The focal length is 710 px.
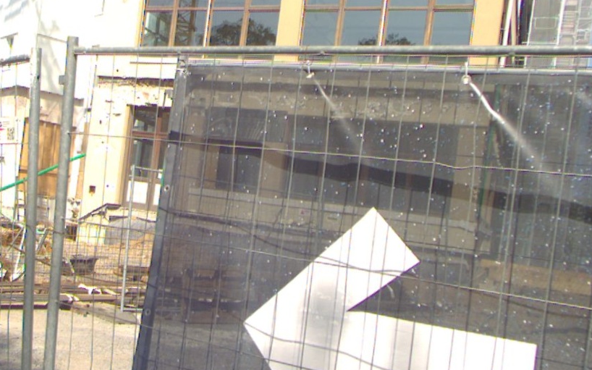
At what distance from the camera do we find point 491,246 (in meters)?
2.18

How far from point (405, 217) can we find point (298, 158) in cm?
38

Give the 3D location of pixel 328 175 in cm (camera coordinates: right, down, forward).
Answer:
(10, -3, 236)

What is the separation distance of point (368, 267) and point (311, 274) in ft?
0.59

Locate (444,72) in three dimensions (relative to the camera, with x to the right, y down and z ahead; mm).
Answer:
(430, -323, 2279)

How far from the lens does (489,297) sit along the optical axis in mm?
2146

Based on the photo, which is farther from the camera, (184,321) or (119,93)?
(119,93)

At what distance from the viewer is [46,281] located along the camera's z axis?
36.7 ft

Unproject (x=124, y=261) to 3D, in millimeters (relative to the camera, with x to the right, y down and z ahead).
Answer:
(-2209, 948, 9002)

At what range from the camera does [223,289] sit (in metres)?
2.37

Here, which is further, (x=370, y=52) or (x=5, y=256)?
(x=5, y=256)

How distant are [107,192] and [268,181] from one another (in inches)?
915

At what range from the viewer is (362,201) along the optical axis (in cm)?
229

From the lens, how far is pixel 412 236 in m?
2.26

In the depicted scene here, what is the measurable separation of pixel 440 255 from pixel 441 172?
0.78ft

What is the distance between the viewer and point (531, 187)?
2127 millimetres

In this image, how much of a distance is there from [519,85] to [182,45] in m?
1.01

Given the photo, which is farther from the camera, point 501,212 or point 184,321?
point 184,321

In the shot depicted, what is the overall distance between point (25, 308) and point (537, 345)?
7.92 m

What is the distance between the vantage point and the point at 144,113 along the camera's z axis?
28.0 m

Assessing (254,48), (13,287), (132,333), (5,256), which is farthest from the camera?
(5,256)

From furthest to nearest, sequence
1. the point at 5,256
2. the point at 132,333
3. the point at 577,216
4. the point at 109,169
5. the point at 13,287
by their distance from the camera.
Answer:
the point at 109,169
the point at 5,256
the point at 13,287
the point at 132,333
the point at 577,216

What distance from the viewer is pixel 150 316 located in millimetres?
9670
